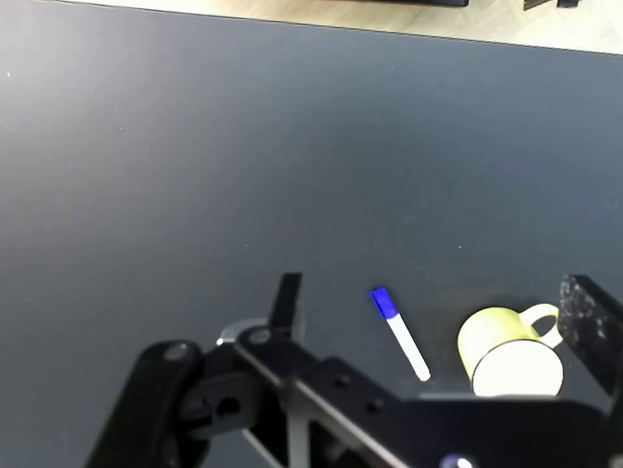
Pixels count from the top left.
The spot at pixel <341, 114> sits 48.5 centimetres from the camera.
From where the picture was taken, the spot at pixel <87, 158> is about 51.4 centimetres away.
The spot at pixel <340, 51> is at a depth of 46.6 centimetres.
Along the viewing axis, the spot at pixel <91, 290> lies beyond the spot at pixel <230, 393> by 44.7 centimetres.
Of the spot at pixel <39, 337> and the spot at pixel <528, 329>, the one in front from the camera's view is the spot at pixel <528, 329>.
